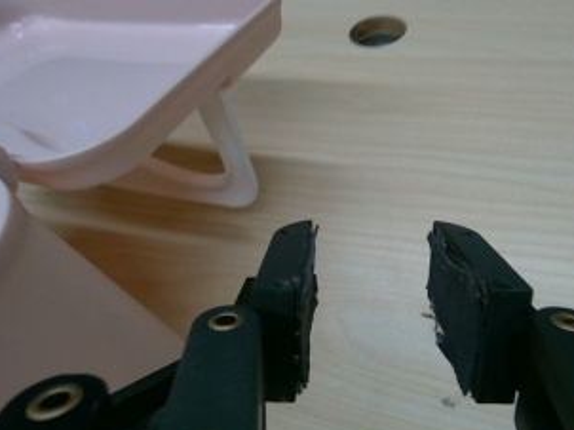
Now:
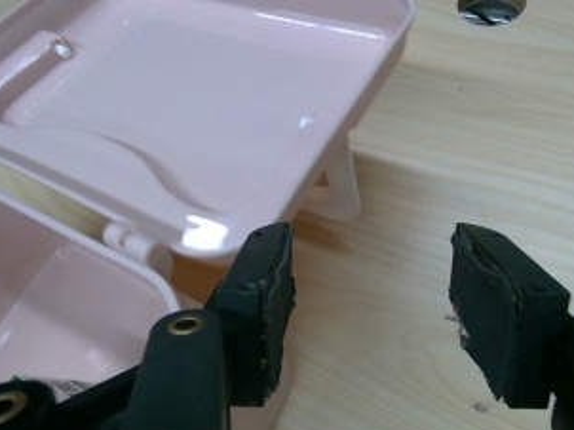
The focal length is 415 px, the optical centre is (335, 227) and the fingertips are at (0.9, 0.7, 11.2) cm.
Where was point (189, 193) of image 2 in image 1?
[56, 145]
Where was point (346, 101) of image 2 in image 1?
[207, 50]
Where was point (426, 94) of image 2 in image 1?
[324, 102]
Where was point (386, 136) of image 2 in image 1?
[289, 138]
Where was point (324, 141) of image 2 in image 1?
[183, 74]
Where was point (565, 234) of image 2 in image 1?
[460, 195]
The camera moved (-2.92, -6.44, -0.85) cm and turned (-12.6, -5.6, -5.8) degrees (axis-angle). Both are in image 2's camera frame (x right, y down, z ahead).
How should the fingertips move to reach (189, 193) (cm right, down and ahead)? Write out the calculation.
Match in image 1: (56, 145)
Lens distortion: small
Without the rotation = (56, 145) rotated by (12.6, 5.6, 5.8) degrees = (107, 25)
Shift in y = 25 − 193 = -168 px
Pixels from centre = 25 − 227 = -202 px
Depth = (focal length × move down − pixels from centre × move ahead) ÷ shift = (415 × (-6.44) − (-202) × (-0.85)) ÷ (-168) = (-2672.6 − 171.7) ÷ (-168) = -2844.3 ÷ (-168) = 16.9 cm
Right of the camera = (x − centre x) × depth ÷ focal length = (189 − 335) × 16.9 ÷ 415 = -5.9 cm
Down from the camera = (y − centre y) × depth ÷ focal length = (193 − 227) × 16.9 ÷ 415 = -1.4 cm
Offset = (right, down, depth) − fingertips = (-5.9, -1.4, 16.9) − (0.9, 0.7, 11.2) = (-6.8, -2.1, 5.7) cm
Would closing now pinch that exact spot? no
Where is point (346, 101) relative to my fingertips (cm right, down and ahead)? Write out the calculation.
Match in image 1: (207, 50)
Lens distortion: small
Without the rotation = (207, 50) rotated by (12.6, 5.6, 5.8) degrees = (262, -77)
Shift in y = -77 − 101 = -178 px
Pixels from centre = -77 − 227 = -304 px
Depth = (focal length × move down − pixels from centre × move ahead) ÷ shift = (415 × (-6.44) − (-304) × (-0.85)) ÷ (-178) = (-2672.6 − 258.4) ÷ (-178) = -2931 ÷ (-178) = 16.5 cm
Right of the camera = (x − centre x) × depth ÷ focal length = (346 − 335) × 16.5 ÷ 415 = 0.4 cm
Down from the camera = (y − centre y) × depth ÷ focal length = (101 − 227) × 16.5 ÷ 415 = -5.0 cm
Offset = (right, down, depth) − fingertips = (0.4, -5.0, 16.5) − (0.9, 0.7, 11.2) = (-0.5, -5.7, 5.3) cm
Would closing now pinch that exact spot? no
